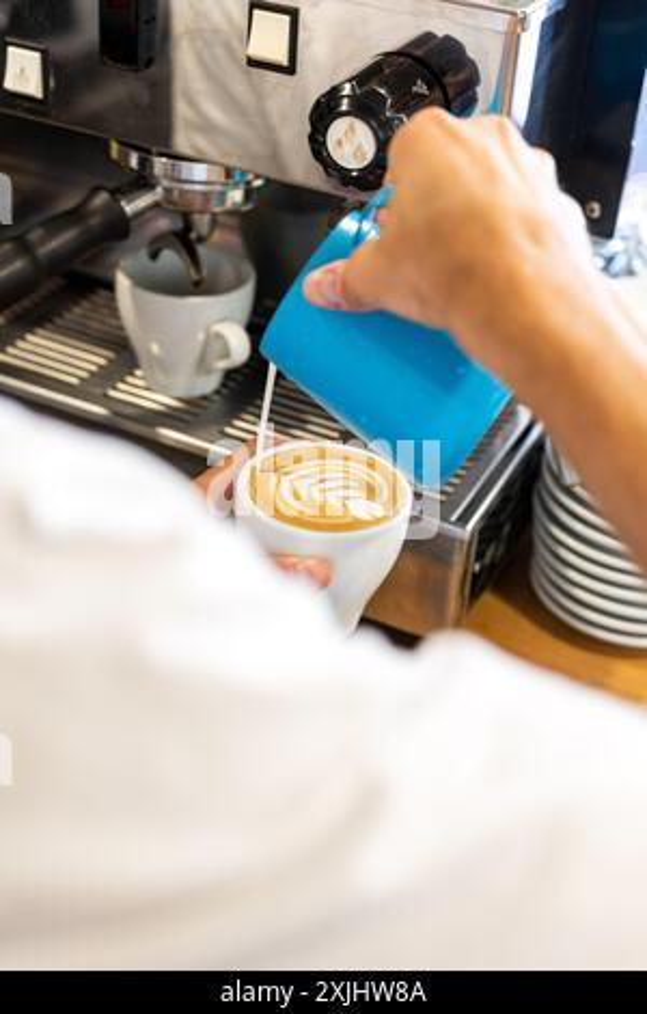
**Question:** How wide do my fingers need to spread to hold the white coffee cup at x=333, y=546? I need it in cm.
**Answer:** 8.7 cm.

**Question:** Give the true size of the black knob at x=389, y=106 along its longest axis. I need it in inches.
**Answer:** 3.8 in.

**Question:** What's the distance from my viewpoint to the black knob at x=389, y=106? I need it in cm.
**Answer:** 115.4 cm.

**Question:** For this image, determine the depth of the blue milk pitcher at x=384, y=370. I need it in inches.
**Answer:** 41.4 in.

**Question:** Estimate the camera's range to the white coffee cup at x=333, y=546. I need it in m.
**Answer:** 1.099 m.

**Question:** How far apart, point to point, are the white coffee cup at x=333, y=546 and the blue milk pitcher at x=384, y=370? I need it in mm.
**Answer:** 100 mm.

